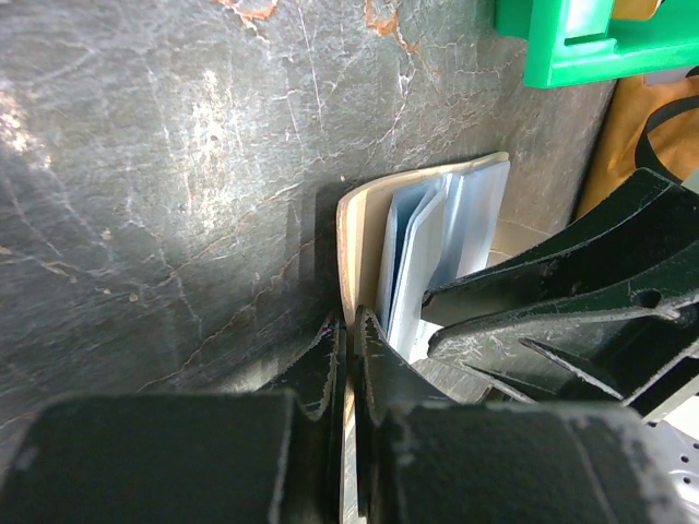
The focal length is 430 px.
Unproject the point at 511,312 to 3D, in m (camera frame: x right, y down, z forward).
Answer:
(0.060, 0.019, 0.165)

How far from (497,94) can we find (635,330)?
0.12m

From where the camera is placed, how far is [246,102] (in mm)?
92

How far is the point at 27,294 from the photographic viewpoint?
7.0 cm

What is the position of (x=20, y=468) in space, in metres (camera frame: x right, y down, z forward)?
(-0.024, 0.015, 0.030)

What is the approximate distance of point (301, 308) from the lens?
13.4 cm

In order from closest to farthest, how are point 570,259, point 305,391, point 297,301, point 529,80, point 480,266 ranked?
1. point 305,391
2. point 297,301
3. point 529,80
4. point 570,259
5. point 480,266

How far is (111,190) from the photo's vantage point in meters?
0.08

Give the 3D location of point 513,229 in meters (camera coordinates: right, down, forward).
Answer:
(0.117, -0.025, 0.317)

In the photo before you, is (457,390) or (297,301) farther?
(457,390)

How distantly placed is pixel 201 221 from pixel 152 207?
1.2cm

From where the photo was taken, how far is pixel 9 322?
0.07 metres

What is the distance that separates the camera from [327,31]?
0.10 meters

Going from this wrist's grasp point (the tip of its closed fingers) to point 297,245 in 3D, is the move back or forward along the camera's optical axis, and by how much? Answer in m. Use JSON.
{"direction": "back", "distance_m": 0.027}

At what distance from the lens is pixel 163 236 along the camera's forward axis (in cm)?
8.7

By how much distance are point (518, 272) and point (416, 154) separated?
0.07 metres

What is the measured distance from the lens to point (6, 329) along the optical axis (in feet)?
0.23

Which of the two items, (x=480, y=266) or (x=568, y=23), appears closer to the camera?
(x=568, y=23)

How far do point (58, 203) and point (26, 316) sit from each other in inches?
0.78

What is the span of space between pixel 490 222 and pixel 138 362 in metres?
0.19

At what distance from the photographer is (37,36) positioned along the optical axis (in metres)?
0.06

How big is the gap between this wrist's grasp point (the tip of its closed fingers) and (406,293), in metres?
0.02

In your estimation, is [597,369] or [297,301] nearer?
[297,301]

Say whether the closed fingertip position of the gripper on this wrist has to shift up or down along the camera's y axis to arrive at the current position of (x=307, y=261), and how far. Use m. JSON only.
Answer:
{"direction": "up", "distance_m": 0.020}

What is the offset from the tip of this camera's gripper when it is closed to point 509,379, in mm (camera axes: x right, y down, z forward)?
(66, 29, 29)

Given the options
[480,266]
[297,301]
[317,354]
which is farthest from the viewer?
[480,266]

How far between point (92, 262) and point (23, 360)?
2.0 centimetres
